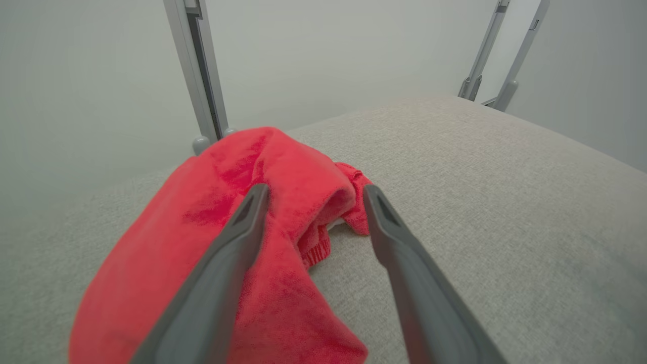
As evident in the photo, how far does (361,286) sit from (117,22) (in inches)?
19.76

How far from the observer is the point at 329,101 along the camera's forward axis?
27.14 inches

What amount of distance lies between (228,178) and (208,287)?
0.203 feet

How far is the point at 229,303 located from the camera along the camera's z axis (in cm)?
6.6

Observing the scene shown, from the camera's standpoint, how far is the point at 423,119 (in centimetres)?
37.5

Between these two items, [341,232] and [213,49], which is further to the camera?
[213,49]

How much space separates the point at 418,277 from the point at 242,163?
88 mm

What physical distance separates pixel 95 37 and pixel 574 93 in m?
1.153

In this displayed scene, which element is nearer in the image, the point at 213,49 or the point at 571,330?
the point at 571,330

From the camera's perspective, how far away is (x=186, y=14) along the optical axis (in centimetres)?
41.7

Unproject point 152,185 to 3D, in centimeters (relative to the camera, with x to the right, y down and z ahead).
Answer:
(-17.2, 1.1, 24.7)

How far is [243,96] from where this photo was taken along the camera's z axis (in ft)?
1.802

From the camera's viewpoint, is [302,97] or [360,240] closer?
[360,240]

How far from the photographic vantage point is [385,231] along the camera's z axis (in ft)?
0.257

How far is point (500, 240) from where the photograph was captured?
0.644 ft

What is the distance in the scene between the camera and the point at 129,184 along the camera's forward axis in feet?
0.827

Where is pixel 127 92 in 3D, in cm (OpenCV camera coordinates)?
(-33.9, -14.3, 41.7)

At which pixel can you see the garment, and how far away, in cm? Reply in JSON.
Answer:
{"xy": [223, 172], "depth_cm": 11.5}
